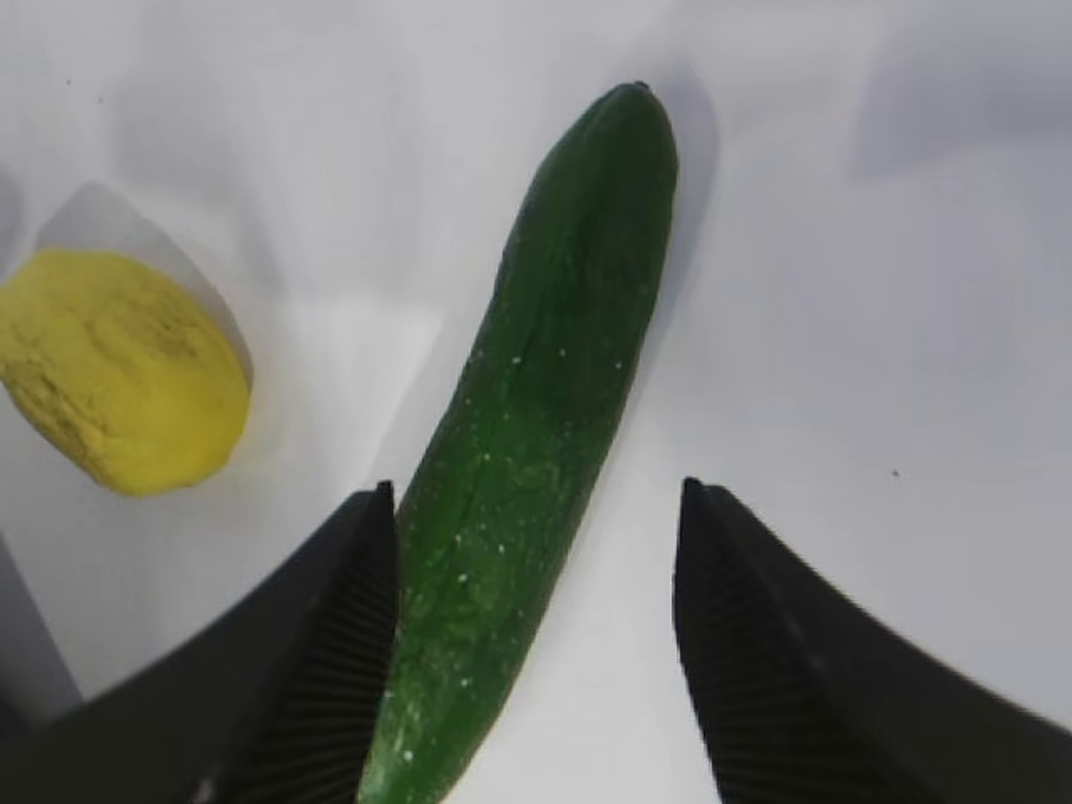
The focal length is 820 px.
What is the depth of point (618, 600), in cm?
20.1
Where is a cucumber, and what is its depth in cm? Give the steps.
Location: (496, 494)
Edges: (443, 420), (596, 480)
Size in the image = sqrt((596 - 443)**2 + (480 - 420)**2) = 164 px
True size ~ 3.6 cm
Depth = focal length * true size / size in the image = 820 * 3.6 / 164 = 18.0 cm
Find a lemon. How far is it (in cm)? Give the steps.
Location: (118, 364)
Edges: (20, 269), (218, 467)
Size in the image = sqrt((218 - 20)**2 + (467 - 269)**2) = 280 px
True size ~ 6.6 cm
Depth = focal length * true size / size in the image = 820 * 6.6 / 280 = 19.3 cm
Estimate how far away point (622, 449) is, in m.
0.202
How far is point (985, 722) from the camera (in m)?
0.066
